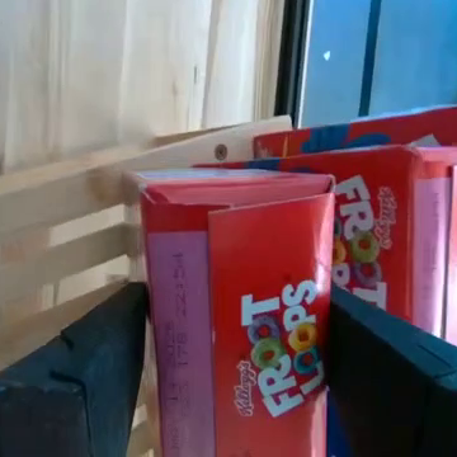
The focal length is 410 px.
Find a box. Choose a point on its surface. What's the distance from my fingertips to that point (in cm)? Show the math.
Where the fingertips would meet: at (236, 298), depth ≈ 10.9 cm
Box: at (236, 224), depth ≈ 8.3 cm
Forward = object depth - fingertip depth = 8.3 - 10.9 = -2.6 cm
Right of the fingertips ≈ -0.2 cm
Down from the fingertips ≈ -1.9 cm
Straight-line distance = √(forward² + right² + down²) = √((-2.6)² + (-0.2)² + (-1.9)²) = 3.2 cm
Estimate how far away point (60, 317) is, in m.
0.193
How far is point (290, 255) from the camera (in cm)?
8.6
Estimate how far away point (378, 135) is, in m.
0.152
